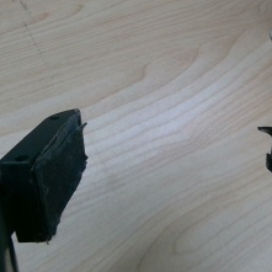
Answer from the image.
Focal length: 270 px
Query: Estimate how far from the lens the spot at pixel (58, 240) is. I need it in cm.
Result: 14.8
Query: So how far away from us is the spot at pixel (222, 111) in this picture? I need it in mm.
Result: 194
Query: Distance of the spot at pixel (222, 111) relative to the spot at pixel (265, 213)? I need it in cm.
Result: 7.7
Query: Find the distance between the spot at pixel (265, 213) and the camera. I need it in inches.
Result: 6.1
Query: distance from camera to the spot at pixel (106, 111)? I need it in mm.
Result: 192
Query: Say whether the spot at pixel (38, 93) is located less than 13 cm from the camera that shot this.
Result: No
